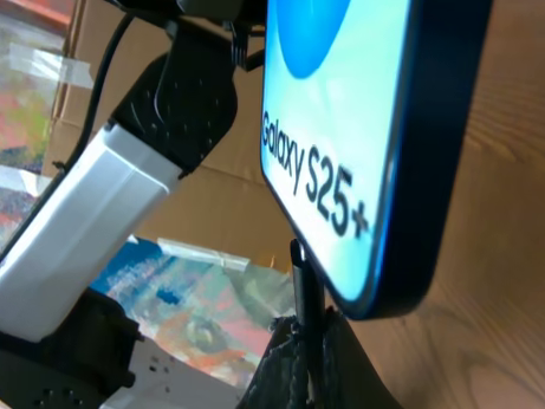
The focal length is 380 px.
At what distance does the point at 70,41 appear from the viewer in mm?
793

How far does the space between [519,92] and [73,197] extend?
461mm

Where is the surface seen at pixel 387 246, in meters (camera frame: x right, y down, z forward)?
(0.013, 0.005, 0.043)

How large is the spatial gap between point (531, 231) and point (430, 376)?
0.20 m

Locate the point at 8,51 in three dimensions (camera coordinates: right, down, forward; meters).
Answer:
(-0.537, -0.314, 0.821)

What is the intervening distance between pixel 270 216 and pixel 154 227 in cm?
27.7

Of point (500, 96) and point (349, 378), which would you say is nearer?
point (349, 378)

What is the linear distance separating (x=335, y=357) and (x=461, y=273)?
0.42 meters

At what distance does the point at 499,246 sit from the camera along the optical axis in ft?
1.29

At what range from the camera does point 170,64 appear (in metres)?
0.22

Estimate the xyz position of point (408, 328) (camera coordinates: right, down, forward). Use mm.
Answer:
(180, 163, 493)

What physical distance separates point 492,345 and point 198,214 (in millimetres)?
697

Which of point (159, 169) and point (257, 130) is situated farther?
point (257, 130)

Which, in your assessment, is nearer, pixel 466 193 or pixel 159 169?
pixel 159 169

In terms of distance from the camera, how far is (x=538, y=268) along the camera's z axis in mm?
343

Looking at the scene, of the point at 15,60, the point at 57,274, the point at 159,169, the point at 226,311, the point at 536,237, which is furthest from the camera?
the point at 226,311

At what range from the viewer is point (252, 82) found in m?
0.83

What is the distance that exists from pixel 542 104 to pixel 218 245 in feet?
2.45

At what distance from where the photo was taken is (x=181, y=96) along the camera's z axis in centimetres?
22.6

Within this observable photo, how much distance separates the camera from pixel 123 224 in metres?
0.26

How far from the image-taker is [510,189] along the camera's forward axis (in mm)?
398

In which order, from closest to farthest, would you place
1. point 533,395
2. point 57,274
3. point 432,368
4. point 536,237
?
point 57,274, point 533,395, point 536,237, point 432,368

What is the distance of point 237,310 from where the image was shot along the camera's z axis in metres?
1.05
